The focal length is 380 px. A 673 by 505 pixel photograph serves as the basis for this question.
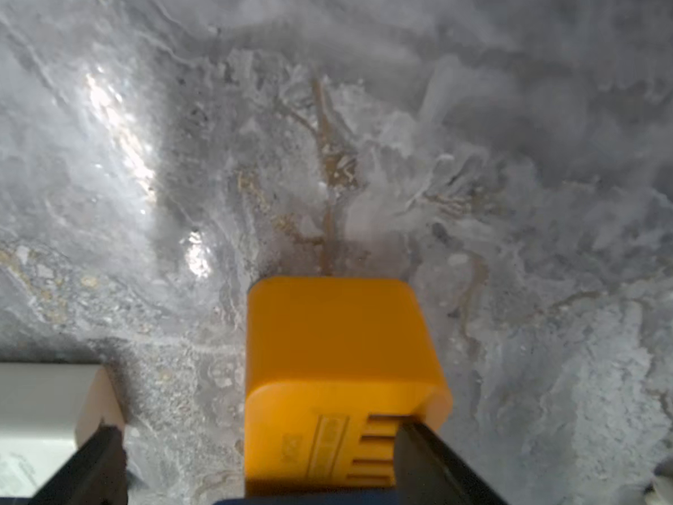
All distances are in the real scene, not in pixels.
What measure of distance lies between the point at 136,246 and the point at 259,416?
51 mm

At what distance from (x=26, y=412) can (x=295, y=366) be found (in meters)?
0.087

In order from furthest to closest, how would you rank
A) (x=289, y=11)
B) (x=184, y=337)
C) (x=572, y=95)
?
1. (x=184, y=337)
2. (x=572, y=95)
3. (x=289, y=11)

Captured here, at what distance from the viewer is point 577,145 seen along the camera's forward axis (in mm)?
95

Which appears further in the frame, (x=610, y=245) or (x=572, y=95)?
(x=610, y=245)

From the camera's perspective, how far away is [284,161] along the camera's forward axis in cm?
8.5

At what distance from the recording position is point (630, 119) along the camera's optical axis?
9.3 cm

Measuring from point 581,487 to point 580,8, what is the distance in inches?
8.55

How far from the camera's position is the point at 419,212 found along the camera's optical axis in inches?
3.94

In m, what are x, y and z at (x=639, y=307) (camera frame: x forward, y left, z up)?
(0.134, -0.088, -0.015)

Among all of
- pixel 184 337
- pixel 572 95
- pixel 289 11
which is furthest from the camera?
pixel 184 337

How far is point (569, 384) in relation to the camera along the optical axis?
157mm

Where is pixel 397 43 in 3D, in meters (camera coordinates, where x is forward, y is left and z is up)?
(0.075, -0.011, 0.038)

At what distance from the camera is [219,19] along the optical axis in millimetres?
66

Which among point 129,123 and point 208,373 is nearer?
point 129,123

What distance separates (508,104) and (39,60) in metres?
0.096

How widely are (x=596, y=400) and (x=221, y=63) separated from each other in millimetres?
174

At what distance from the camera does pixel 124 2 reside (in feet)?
0.201

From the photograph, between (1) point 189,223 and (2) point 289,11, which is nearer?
(2) point 289,11

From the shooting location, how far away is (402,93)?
8.1cm

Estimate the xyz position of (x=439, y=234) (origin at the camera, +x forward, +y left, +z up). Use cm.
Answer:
(10.5, -2.5, 0.5)

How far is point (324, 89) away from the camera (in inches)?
3.05

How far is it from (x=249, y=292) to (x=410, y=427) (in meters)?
0.049
